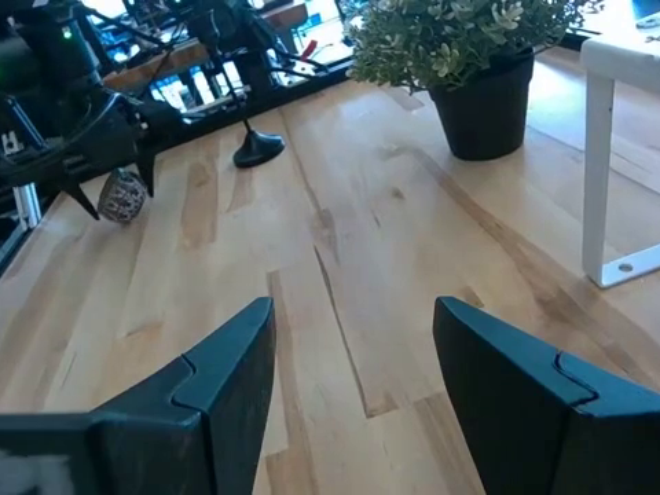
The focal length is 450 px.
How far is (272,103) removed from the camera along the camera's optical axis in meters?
0.70

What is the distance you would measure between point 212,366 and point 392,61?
308 mm

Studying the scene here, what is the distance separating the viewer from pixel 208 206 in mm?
494

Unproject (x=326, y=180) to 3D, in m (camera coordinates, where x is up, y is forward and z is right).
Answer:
(0.068, 0.459, -0.004)

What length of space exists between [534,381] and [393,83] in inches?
12.04

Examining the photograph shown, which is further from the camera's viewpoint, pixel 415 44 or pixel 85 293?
pixel 85 293

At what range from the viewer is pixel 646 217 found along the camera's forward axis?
287 mm

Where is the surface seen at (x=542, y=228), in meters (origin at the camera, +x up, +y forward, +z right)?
(0.013, 0.308, 0.145)

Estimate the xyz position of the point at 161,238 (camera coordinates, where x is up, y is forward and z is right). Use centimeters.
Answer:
(0.9, 46.7, -17.7)

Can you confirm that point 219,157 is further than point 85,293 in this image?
Yes

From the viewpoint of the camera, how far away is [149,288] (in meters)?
0.40

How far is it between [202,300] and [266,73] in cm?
44.4

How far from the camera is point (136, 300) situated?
0.39 meters

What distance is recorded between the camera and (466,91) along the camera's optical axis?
0.35 metres

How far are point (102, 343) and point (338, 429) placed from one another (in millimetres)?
223

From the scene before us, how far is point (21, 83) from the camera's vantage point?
1.258ft

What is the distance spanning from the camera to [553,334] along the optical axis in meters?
0.24

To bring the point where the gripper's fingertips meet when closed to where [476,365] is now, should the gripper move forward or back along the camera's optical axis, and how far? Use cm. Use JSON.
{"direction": "back", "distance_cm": 2.0}

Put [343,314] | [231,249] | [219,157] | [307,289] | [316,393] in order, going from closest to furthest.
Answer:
[316,393], [343,314], [307,289], [231,249], [219,157]

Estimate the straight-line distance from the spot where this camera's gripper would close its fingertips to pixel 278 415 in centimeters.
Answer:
16.8

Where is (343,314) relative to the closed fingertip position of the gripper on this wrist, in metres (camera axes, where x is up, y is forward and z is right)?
(-0.027, 0.192, 0.000)

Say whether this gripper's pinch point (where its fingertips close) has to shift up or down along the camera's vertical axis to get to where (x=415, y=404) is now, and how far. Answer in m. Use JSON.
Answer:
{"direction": "down", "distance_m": 0.064}

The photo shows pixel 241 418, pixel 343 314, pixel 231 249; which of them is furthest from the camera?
pixel 231 249

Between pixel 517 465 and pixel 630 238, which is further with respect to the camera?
pixel 630 238

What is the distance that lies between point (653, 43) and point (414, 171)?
260 mm

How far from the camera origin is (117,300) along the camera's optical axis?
39.8 cm

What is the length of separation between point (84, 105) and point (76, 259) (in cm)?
17.2
